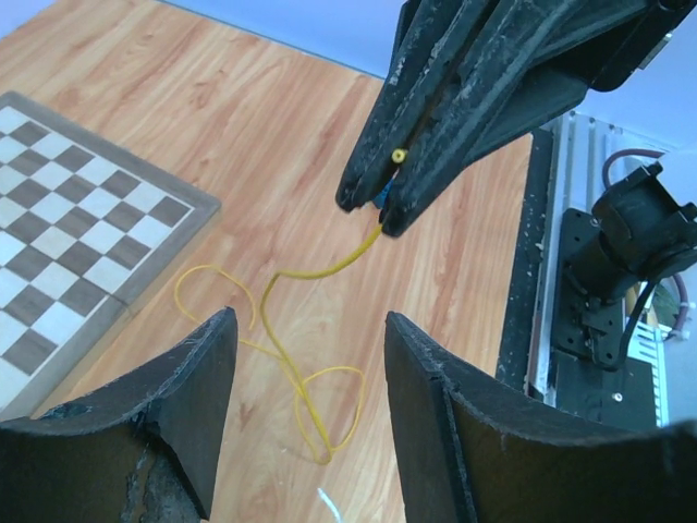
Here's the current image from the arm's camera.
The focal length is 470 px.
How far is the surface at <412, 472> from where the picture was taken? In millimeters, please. 105 millimeters
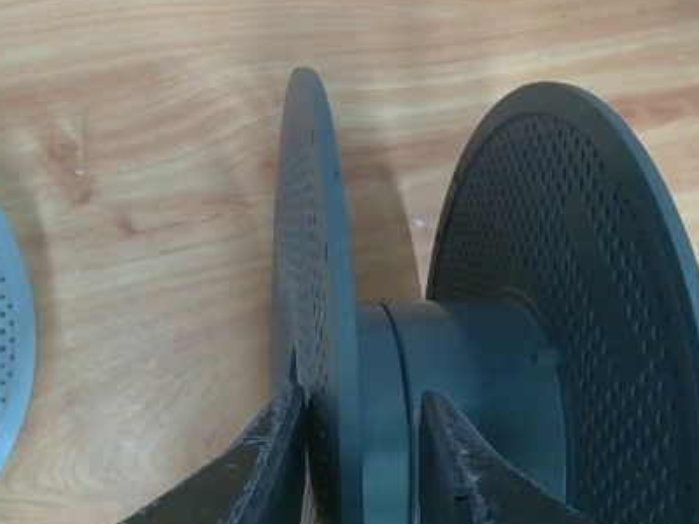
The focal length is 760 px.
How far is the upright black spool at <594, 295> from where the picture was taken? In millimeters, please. 164 millimeters
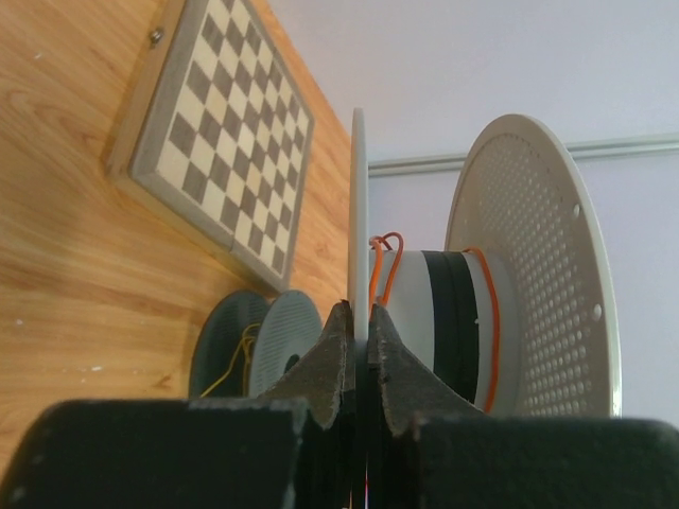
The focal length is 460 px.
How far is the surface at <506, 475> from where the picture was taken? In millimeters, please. 31 millimeters
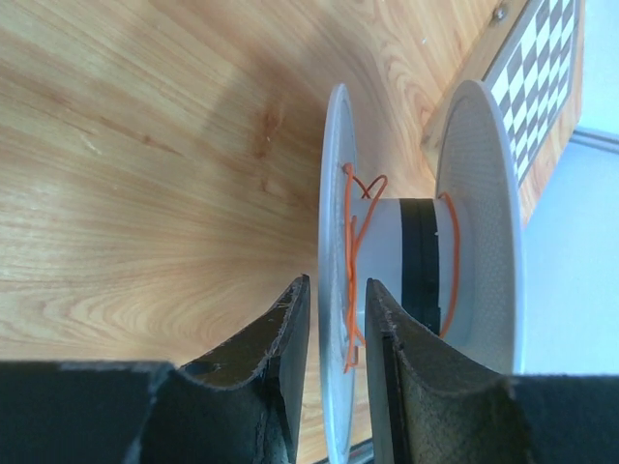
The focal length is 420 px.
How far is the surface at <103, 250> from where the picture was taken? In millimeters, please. 190 millimeters
